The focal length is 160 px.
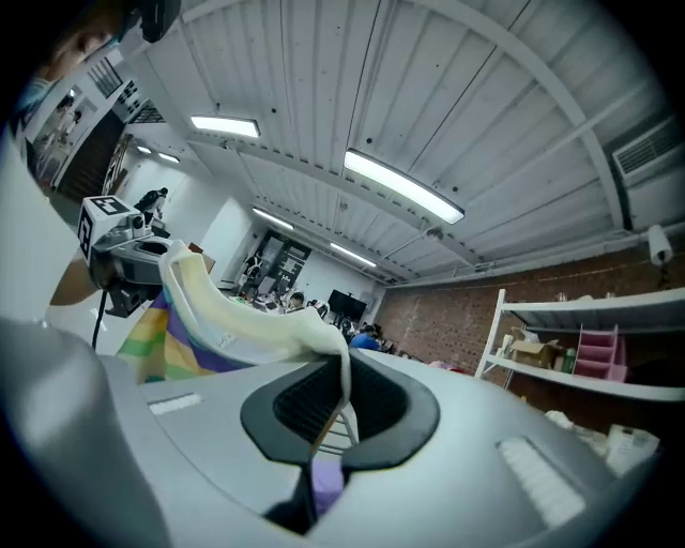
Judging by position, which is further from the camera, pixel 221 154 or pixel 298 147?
pixel 221 154

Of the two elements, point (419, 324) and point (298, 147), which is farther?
point (419, 324)

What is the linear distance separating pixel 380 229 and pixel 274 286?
245.9 centimetres

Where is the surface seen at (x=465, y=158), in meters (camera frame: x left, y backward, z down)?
(-1.051, -1.049, -0.973)

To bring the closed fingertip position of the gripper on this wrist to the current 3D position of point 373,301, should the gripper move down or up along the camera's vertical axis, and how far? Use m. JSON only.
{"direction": "down", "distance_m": 0.859}

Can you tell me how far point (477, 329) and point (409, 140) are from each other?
231.1 cm

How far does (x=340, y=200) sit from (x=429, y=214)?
4.724ft

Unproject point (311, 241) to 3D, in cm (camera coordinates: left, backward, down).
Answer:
(91.1, -439.8, -79.8)

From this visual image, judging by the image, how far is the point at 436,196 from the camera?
1.20 m

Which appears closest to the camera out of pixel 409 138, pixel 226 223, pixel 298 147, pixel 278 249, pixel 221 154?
pixel 409 138

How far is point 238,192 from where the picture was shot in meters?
3.23

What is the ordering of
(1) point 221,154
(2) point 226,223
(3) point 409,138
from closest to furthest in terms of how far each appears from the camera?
(3) point 409,138 < (1) point 221,154 < (2) point 226,223

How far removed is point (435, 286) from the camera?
306.2 centimetres

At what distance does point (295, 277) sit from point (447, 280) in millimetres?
3765

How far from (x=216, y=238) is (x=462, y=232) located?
4922 mm

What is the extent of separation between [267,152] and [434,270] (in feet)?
12.92

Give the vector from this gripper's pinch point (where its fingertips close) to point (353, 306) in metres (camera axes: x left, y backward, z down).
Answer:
(-0.264, -4.452, 0.999)

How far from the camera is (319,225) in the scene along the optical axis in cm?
401.5

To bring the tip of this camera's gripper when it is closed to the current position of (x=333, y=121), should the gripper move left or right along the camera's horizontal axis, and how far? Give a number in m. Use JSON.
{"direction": "left", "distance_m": 0.106}

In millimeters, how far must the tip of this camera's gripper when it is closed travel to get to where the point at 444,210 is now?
1600

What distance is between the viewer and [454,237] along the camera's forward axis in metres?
2.10

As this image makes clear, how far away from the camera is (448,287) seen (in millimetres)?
2639

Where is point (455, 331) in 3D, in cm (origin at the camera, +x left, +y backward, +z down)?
(-164.1, -204.0, 91.0)

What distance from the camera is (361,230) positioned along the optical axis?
10.935ft

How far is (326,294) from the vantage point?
4538mm

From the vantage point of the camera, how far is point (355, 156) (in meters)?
1.20

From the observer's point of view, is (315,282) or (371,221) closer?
(371,221)
